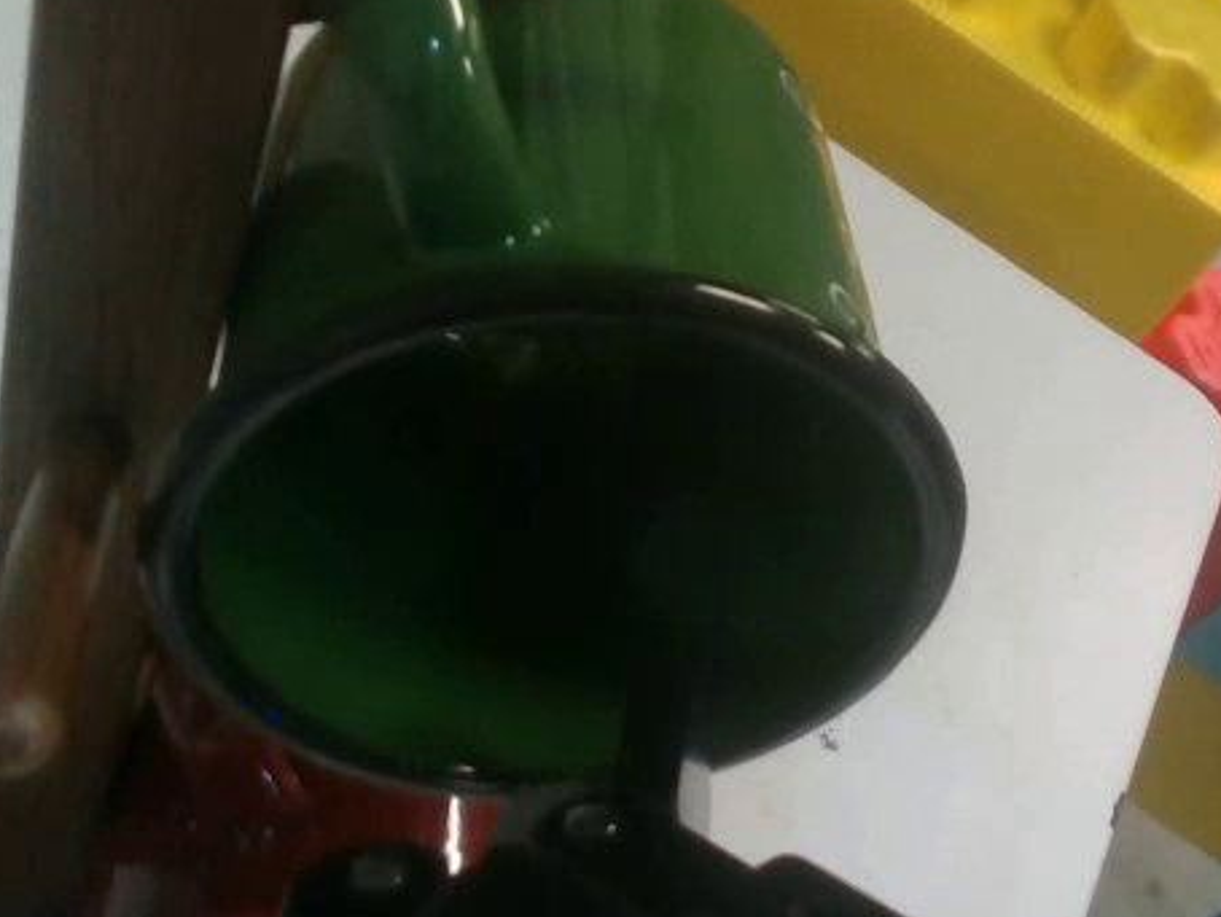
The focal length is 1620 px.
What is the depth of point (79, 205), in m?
0.17
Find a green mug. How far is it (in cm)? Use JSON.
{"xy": [555, 420], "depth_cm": 23.2}
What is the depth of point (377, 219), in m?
0.16
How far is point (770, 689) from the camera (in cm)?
19.8
